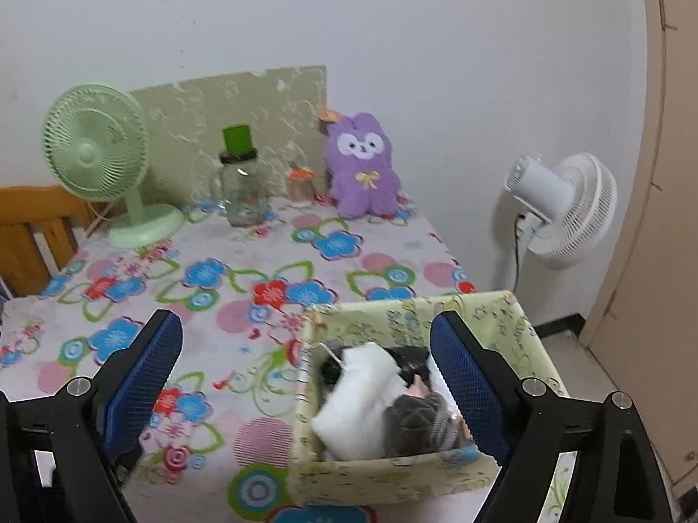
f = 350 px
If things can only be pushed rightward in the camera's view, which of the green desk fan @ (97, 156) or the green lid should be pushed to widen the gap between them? The green lid
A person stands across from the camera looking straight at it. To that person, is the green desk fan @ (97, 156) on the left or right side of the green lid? Right
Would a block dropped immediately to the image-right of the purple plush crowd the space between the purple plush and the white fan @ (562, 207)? Yes
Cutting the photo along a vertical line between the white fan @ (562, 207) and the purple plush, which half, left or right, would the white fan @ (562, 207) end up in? Right
